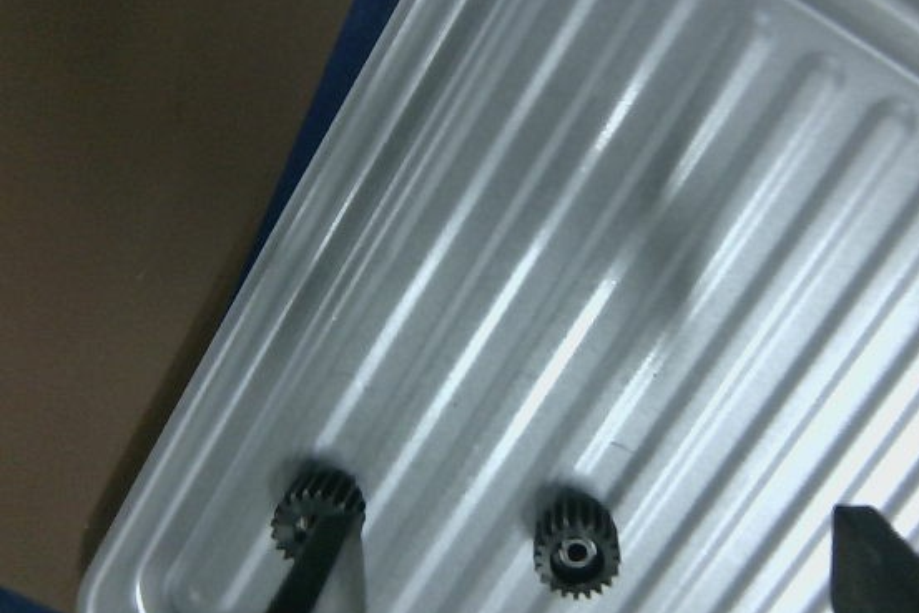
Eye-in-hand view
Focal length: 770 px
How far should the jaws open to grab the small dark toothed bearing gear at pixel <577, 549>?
2.0 centimetres

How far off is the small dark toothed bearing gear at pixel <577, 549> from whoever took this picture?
19.7 centimetres

